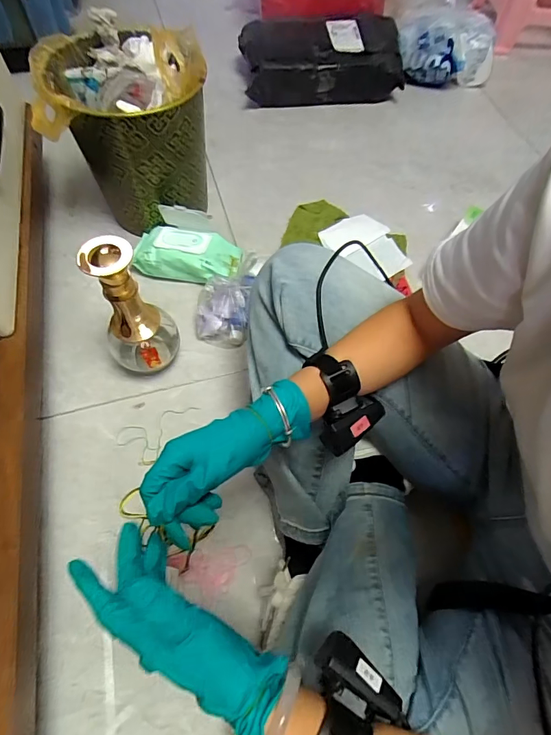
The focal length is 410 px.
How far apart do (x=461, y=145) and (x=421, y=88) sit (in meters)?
0.194

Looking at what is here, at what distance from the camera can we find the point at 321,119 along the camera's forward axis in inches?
40.02

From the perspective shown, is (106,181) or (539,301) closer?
(539,301)

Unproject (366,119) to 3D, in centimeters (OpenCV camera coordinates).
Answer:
(22.6, -61.6, 102.4)

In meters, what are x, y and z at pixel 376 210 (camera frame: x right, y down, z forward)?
(0.216, -0.335, 0.875)

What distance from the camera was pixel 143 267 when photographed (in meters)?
0.753

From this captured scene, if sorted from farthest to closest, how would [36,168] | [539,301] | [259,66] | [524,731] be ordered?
[259,66]
[36,168]
[524,731]
[539,301]

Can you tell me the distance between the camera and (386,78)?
40.49 inches

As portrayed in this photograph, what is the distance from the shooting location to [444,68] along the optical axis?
1047 millimetres

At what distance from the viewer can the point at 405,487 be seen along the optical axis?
0.522 meters

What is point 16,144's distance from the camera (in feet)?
2.301

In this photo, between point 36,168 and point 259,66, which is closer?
point 36,168

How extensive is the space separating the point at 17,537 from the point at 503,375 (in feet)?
1.702

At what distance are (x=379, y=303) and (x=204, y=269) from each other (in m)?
0.359

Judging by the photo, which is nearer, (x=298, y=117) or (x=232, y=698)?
(x=232, y=698)

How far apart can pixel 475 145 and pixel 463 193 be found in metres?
0.217

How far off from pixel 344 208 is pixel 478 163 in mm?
408

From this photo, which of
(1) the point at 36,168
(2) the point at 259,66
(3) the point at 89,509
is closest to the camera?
(3) the point at 89,509

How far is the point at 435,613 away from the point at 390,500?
0.129 metres

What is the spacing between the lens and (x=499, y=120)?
42.74 inches

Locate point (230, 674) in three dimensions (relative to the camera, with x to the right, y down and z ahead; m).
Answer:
(-0.031, 0.212, 0.283)

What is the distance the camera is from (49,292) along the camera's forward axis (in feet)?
2.465

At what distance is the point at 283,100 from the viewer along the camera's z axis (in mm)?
1020
